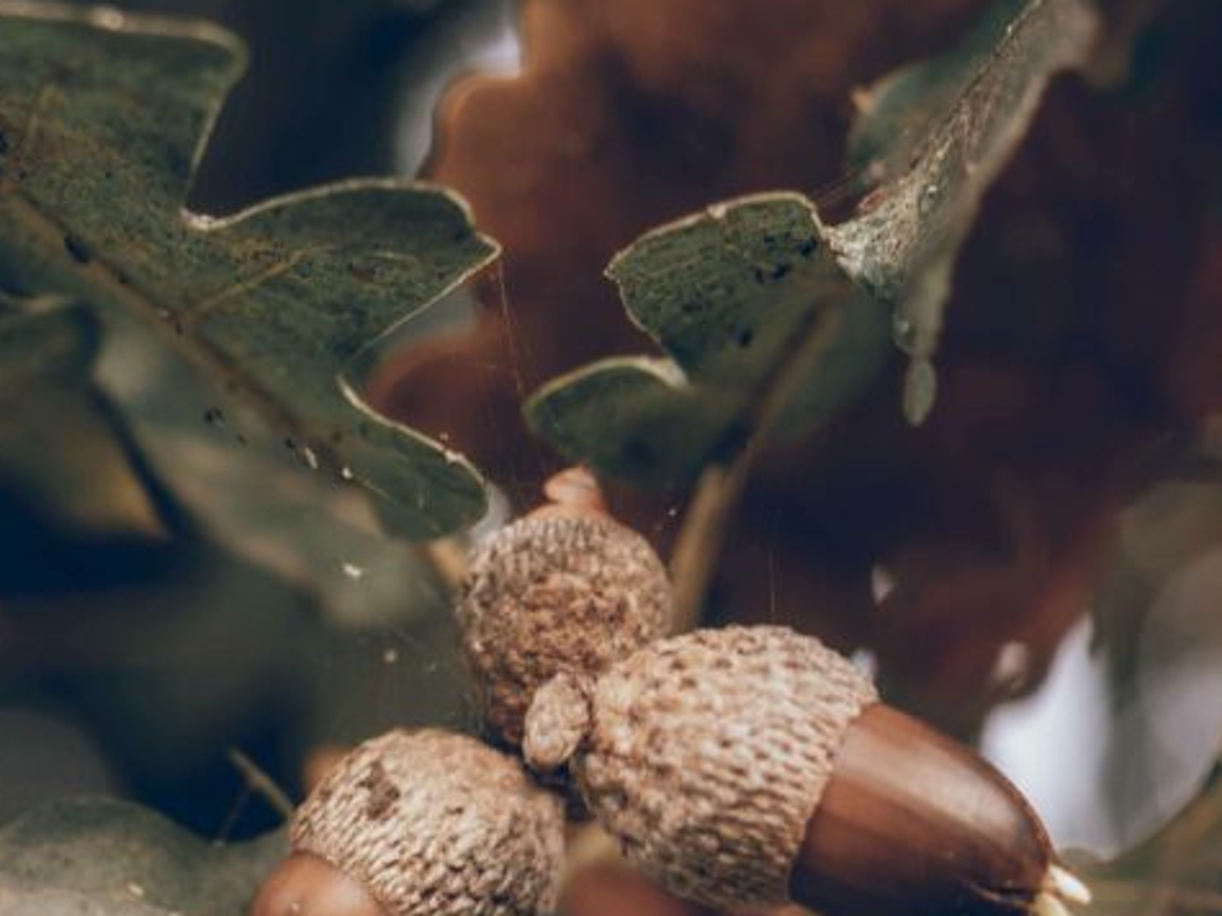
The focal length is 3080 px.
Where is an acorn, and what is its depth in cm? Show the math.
Pixel: (801, 793)
Opposite edges: (544, 690), (1084, 901)
Size in the image = sqrt((1084 - 544)^2 + (901 - 690)^2) = 580 px
Real size: about 3.1 cm
Distance = focal length * real size / size in the image = 3080 * 3.1 / 580 = 16.5 cm
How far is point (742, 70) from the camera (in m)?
0.189
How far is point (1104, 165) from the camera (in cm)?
19.2
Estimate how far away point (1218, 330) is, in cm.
19.8
